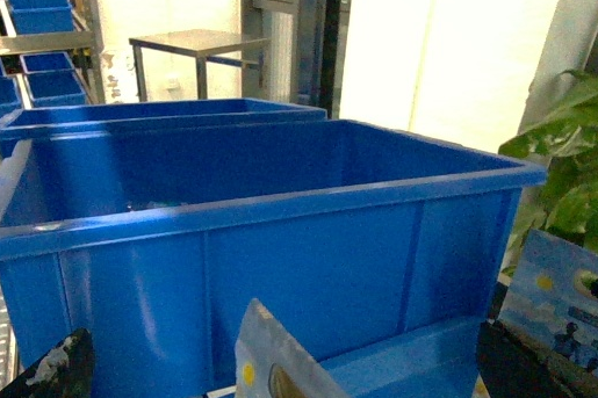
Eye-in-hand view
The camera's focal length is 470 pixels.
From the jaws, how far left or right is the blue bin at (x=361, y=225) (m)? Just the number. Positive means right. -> 0.08
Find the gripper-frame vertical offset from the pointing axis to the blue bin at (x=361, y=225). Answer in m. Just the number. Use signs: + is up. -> -0.12
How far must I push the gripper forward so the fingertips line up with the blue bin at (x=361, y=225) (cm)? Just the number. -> 25
